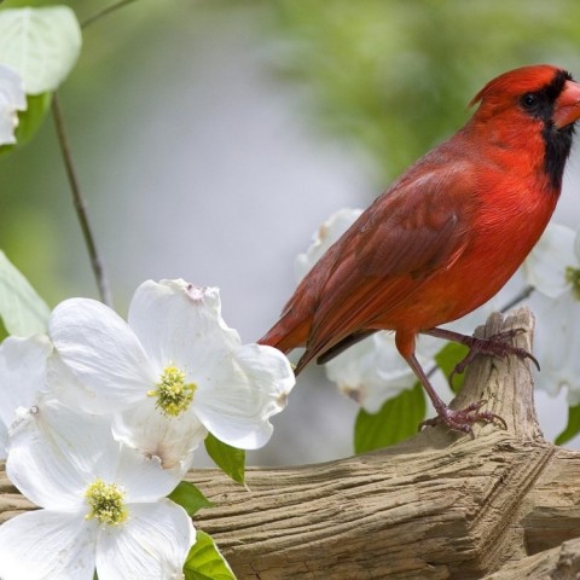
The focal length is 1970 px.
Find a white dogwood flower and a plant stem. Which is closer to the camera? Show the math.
White dogwood flower: pixel (172, 370), depth ≈ 77.1 cm
Plant stem: pixel (79, 204), depth ≈ 94.1 cm
Compare the depths: 77.1 < 94.1
Closer: white dogwood flower
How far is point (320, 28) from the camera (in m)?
1.239
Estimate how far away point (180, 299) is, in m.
0.773
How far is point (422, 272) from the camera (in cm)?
92.4
